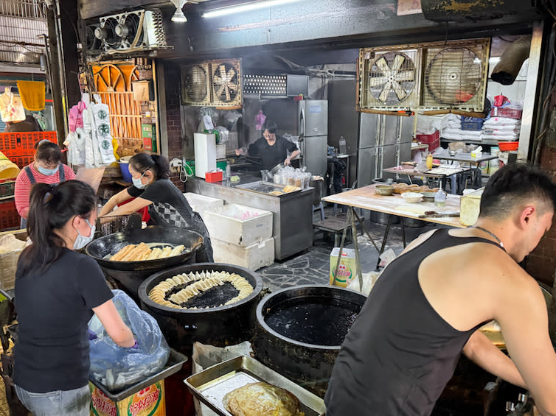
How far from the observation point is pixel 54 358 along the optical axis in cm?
243

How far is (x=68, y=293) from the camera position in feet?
7.66

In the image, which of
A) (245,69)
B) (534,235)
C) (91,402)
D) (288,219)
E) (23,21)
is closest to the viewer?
(534,235)

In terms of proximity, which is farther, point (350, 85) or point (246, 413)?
point (350, 85)

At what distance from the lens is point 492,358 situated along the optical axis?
7.28ft

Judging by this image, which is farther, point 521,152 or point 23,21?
point 23,21

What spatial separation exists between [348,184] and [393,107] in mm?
5949

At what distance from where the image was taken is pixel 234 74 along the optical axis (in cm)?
745

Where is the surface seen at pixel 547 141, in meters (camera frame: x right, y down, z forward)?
(2.91, -0.72, 4.60)

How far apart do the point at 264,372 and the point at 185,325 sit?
763mm

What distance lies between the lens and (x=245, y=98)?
1045 cm

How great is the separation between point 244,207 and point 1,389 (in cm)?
460

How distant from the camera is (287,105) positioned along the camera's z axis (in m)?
10.7

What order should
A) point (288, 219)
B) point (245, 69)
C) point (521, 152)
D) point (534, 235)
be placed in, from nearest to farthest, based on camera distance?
1. point (534, 235)
2. point (521, 152)
3. point (288, 219)
4. point (245, 69)

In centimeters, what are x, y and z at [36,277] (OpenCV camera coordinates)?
(-132, 38, 234)

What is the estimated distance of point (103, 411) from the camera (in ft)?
9.94

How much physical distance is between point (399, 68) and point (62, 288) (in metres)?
4.90

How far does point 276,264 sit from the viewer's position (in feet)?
25.4

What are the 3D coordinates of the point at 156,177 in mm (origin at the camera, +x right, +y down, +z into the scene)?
(-1417, -355, 4975)

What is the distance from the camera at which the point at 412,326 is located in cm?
182

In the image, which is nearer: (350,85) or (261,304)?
(261,304)

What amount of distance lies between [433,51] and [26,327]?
515 centimetres

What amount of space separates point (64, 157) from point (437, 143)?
42.4 ft
